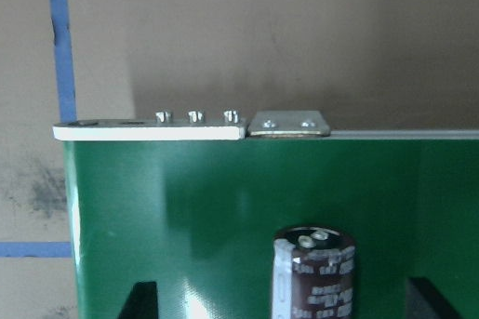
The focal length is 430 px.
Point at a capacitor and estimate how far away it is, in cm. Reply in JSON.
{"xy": [312, 262], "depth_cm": 15.9}
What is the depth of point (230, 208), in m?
0.18
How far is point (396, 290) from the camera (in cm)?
17.8
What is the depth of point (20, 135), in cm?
25.5
